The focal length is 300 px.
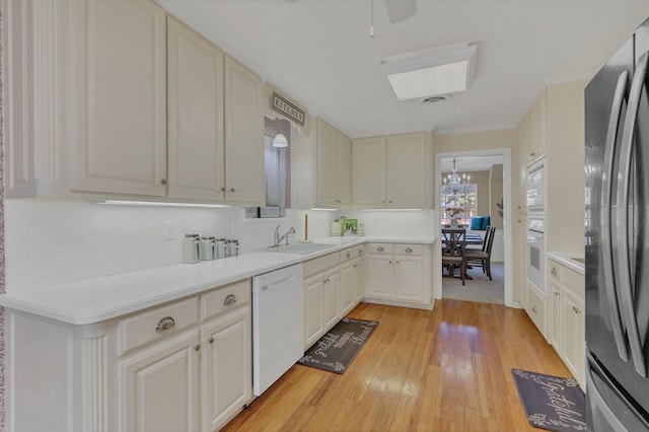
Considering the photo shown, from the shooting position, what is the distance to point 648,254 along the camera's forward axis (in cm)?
81

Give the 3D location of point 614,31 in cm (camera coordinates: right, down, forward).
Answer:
(187, -119, 192)

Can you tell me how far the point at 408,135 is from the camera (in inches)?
161

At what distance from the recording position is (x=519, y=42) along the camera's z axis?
6.61ft

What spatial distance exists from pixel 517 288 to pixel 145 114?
438cm

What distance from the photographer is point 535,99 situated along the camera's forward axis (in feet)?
9.89

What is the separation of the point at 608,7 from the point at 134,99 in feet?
8.66

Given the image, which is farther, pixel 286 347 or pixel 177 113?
pixel 286 347

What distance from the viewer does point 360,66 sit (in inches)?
92.0

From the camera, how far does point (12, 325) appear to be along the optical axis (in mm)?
1255

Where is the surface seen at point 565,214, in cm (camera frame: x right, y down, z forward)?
(216, -1, 266)

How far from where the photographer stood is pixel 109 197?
4.50ft

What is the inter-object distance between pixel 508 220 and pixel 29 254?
180 inches

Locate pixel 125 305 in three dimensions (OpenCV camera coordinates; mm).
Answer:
(-750, 338, 1117)

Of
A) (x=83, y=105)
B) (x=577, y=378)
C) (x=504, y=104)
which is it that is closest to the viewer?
(x=83, y=105)

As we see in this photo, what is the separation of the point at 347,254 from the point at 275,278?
4.87 feet

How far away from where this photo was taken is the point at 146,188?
1518 millimetres

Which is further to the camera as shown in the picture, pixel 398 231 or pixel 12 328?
pixel 398 231

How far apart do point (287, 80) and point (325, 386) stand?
8.15 ft

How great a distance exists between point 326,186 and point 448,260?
3032mm

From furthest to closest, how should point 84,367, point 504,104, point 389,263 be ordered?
point 389,263, point 504,104, point 84,367

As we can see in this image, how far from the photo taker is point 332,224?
442 cm
